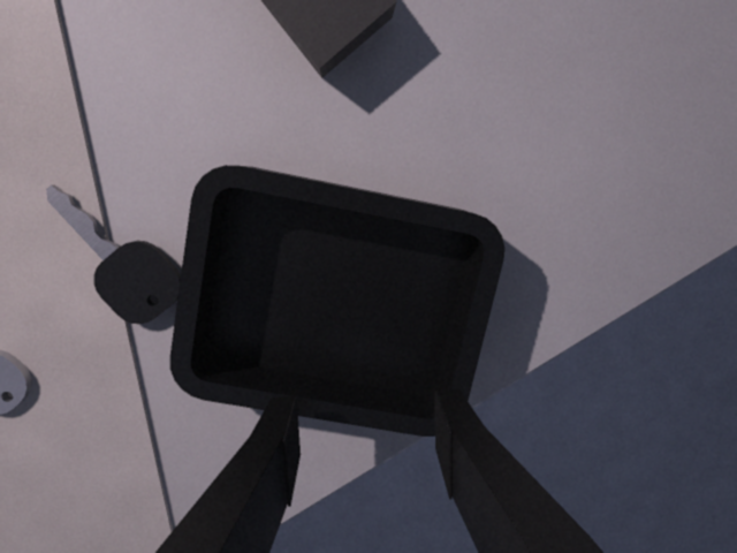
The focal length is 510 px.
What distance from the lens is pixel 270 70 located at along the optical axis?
0.546ft

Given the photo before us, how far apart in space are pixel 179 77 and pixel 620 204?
0.156m

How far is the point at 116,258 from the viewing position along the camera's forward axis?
0.171 metres

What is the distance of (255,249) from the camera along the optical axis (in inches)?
6.87

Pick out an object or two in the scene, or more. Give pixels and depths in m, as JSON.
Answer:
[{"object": "tray", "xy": [331, 298], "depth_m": 0.179}, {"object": "key", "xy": [123, 266], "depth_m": 0.171}]

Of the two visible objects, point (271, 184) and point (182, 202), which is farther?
point (182, 202)

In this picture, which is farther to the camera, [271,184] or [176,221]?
[176,221]

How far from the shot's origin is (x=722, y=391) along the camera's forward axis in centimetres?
114.3

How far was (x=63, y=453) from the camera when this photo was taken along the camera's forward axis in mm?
187

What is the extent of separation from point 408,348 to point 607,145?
3.87 inches

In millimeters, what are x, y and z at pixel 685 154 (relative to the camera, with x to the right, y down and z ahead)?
(110, -42, 177)

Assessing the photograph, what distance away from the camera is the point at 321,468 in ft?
0.640

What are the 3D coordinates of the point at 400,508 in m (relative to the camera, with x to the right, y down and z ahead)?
(0.072, 0.529, 1.166)

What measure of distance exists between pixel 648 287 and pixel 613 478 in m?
1.183

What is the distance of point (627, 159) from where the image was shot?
0.177 meters

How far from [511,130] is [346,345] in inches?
3.68

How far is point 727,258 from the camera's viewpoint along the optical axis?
1082mm

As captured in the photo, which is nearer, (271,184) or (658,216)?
(271,184)
